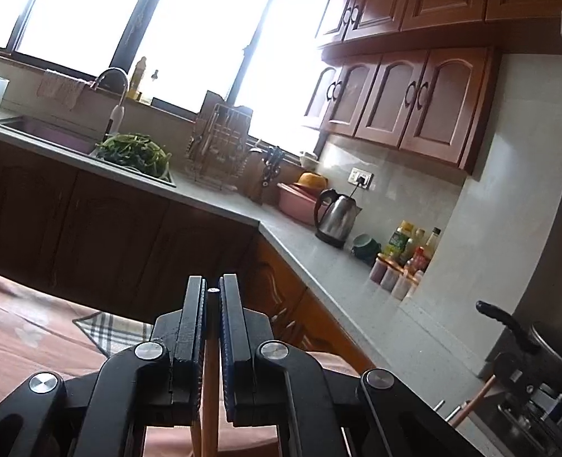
Prompt: What is the depth value of the sink?
Response: It's about 1.26 m away.

Prompt: closer to camera: pixel (405,61) or the kettle?
Response: pixel (405,61)

